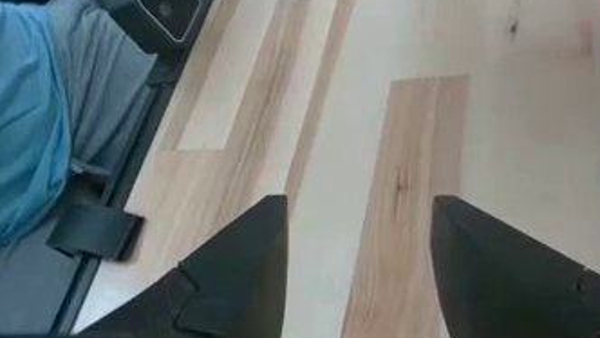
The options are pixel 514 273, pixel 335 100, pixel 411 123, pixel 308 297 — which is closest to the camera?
pixel 514 273

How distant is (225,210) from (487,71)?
0.140 meters

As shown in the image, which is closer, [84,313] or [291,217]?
[291,217]

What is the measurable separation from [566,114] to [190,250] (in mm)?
180

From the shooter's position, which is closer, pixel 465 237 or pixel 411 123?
pixel 465 237

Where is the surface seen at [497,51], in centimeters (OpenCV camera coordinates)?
(9.2, -5.5, 26.7)

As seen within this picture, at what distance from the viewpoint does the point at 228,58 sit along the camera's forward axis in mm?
351

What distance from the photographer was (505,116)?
248mm

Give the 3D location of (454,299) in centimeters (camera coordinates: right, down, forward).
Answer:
(2.5, 2.0, 9.5)

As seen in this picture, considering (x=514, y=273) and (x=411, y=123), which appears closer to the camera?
(x=514, y=273)

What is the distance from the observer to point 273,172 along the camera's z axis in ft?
0.949

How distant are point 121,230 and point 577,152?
217 millimetres

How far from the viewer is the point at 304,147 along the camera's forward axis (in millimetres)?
289

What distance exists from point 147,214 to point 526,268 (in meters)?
0.261

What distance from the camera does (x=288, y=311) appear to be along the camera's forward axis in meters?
0.247

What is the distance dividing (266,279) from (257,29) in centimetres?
29.0

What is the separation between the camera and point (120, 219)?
0.307 meters

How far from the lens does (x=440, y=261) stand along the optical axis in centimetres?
10.2

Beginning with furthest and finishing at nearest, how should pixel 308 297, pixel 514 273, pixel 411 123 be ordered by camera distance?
pixel 411 123 > pixel 308 297 > pixel 514 273

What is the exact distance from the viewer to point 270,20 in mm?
352

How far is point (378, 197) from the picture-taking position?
0.256 metres

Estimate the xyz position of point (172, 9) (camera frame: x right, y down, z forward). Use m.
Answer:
(-0.079, -0.099, 0.357)

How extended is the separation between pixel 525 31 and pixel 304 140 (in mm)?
116
